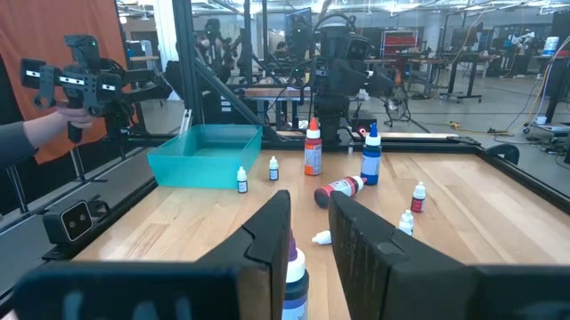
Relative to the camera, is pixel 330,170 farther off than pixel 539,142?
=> No.
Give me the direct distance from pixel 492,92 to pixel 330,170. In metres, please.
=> 4.7 metres.
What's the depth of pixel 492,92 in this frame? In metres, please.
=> 4.2 metres.
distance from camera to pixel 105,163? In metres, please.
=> 2.8 metres.
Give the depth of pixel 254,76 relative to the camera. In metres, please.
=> 2.0 metres.
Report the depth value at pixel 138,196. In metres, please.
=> 0.5 metres.
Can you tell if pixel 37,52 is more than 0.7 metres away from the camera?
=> Yes.
